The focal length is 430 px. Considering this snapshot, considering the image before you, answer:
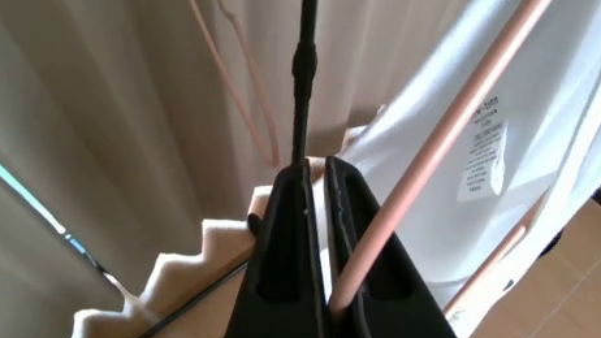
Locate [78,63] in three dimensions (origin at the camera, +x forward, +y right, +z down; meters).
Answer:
(0.614, -0.324, -0.155)

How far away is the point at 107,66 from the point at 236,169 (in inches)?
20.12

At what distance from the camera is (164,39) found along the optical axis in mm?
697

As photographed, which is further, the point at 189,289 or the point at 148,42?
the point at 189,289

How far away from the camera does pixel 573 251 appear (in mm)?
1359

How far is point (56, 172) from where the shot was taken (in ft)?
2.31

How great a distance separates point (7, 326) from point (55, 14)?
0.70 meters

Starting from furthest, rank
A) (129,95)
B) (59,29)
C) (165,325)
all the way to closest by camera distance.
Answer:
(165,325), (129,95), (59,29)

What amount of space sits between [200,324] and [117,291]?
0.24 metres

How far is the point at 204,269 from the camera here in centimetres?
123.0

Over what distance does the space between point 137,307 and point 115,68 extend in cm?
75.4

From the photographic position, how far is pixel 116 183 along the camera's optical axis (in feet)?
2.86

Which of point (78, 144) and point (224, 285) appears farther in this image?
point (224, 285)

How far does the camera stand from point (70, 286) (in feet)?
3.15

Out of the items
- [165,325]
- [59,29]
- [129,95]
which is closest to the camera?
[59,29]

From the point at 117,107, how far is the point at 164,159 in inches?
8.15

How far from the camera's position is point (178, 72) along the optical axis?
764mm

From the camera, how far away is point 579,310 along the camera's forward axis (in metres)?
1.24

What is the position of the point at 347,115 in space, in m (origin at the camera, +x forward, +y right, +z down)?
(1.244, 0.136, -0.155)

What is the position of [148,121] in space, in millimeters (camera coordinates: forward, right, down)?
(796, -286, -89)

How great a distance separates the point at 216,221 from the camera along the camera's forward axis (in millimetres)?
1311

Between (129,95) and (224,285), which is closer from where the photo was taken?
(129,95)

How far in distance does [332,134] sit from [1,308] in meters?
0.92
